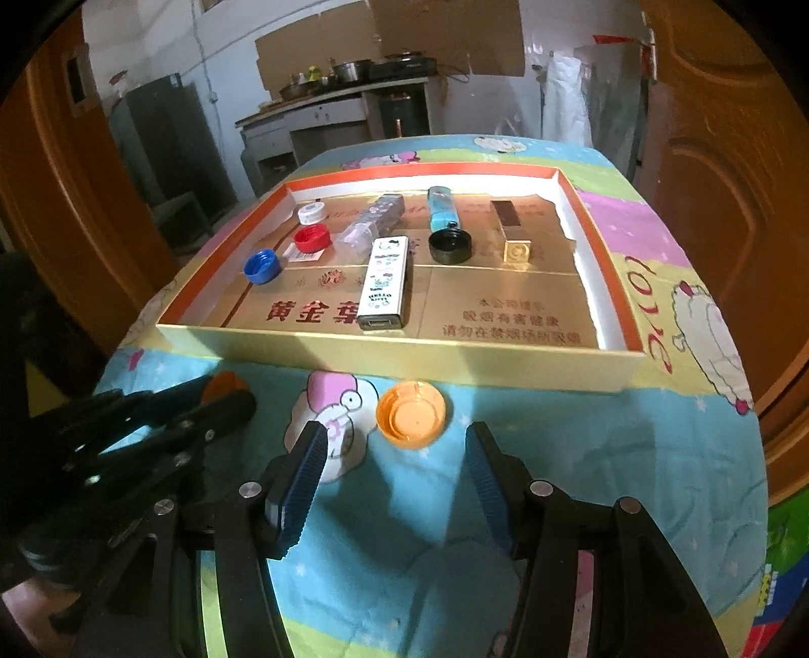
If the camera rolled a half turn around its lens axis, which side of the image would the dark orange cap seen at column 223, row 382 be on, left or right?
A: right
B: left
Answer: A
If this photo were mirrored by mistake, on which side of the lighter orange cap seen at column 411, row 414 would the dark orange cap seen at column 223, row 382 appear, left or right?
A: left
B: right
Answer: B
